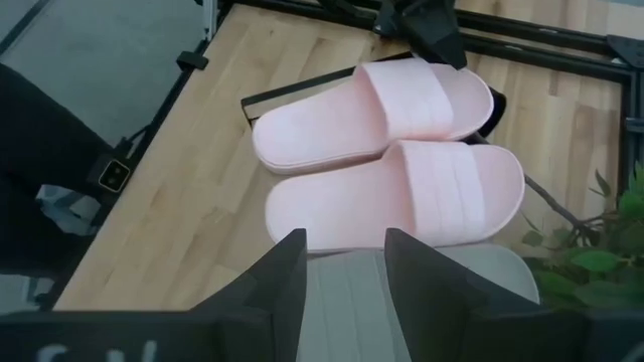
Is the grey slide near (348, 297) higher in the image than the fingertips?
No.
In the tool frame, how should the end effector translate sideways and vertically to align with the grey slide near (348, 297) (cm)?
Move the gripper 1.2 cm to the right and 11.5 cm down.
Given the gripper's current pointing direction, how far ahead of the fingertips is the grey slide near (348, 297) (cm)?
11.0 cm from the fingertips.
